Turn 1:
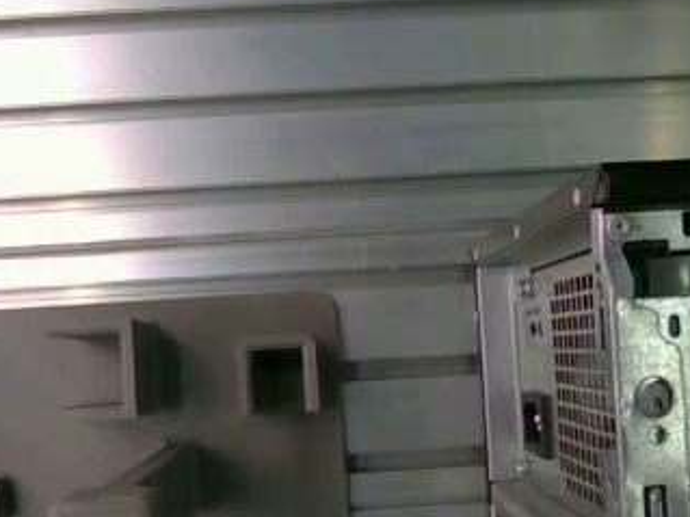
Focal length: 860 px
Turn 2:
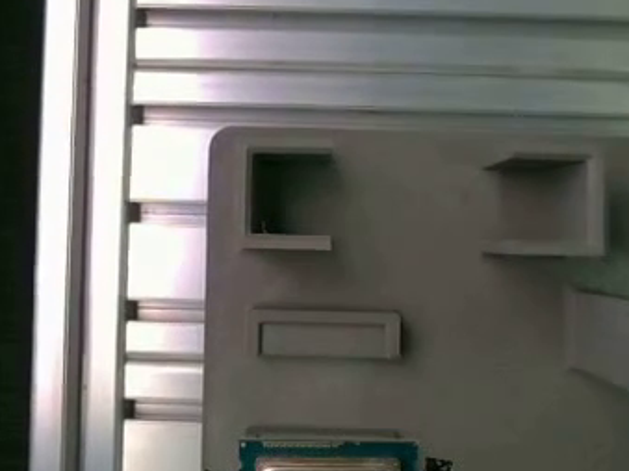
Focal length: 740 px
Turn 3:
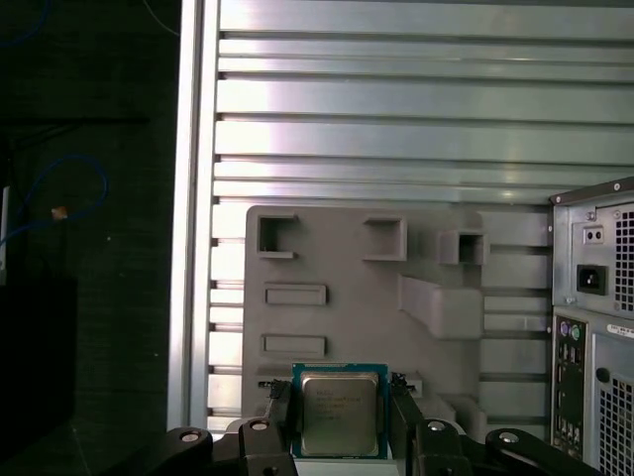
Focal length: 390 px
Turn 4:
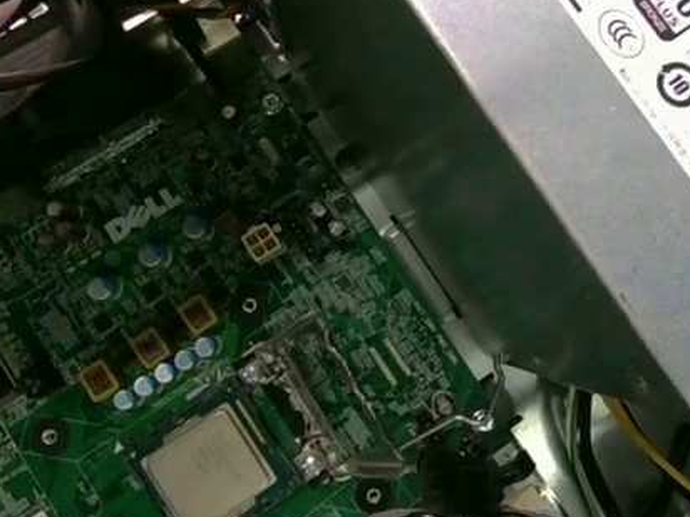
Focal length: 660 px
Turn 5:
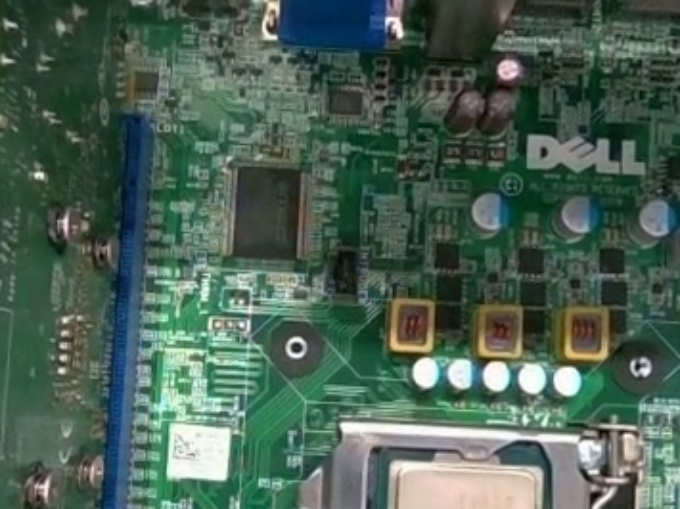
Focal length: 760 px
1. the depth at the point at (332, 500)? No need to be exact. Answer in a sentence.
From the look of it, the point at (332, 500) is 0.16 metres from the camera.
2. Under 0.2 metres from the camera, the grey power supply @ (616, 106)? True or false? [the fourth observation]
true
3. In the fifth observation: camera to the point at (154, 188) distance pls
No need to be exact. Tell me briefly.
The depth of the point at (154, 188) is 0.17 metres.
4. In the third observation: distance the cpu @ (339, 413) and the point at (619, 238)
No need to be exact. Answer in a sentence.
Between the cpu @ (339, 413) and the point at (619, 238), the distance is 0.28 metres.
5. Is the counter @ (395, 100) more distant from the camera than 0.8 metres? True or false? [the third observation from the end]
false
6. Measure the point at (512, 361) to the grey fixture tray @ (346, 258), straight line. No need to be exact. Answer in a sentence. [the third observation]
A string stretched from the point at (512, 361) to the grey fixture tray @ (346, 258) would measure 0.18 metres.
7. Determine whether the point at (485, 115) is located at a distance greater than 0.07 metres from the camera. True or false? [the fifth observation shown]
true
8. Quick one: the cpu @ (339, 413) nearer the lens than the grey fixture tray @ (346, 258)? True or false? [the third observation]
true
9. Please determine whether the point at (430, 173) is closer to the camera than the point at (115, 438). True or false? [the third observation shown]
true
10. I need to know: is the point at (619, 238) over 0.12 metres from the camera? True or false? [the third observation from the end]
true
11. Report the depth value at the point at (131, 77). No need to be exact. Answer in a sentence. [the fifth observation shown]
The photo places the point at (131, 77) at a depth of 0.16 metres.
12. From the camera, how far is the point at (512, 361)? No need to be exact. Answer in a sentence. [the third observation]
The distance from the camera to the point at (512, 361) comes out to 0.36 metres.
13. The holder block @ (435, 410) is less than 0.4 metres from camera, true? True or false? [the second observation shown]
true
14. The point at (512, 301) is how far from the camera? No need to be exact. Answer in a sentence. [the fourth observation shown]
The point at (512, 301) lies at roughly 0.15 metres from the camera.
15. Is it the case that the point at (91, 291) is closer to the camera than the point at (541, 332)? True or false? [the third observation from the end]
false
